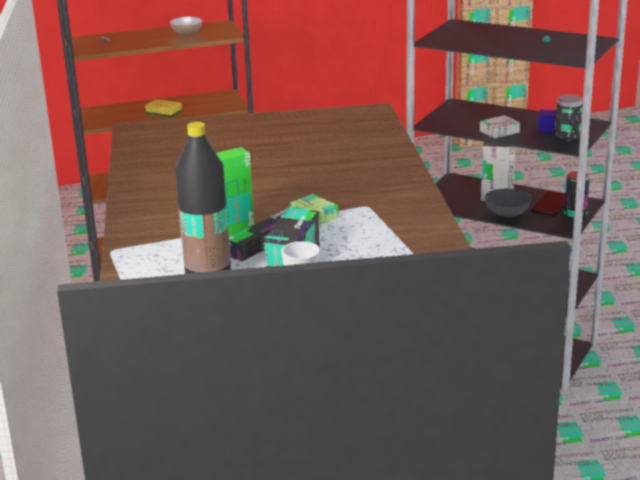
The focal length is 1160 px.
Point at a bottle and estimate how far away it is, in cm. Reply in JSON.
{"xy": [202, 205], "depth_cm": 207.7}
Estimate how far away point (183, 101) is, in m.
3.72
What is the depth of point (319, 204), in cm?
241.4
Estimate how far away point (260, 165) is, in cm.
269.3
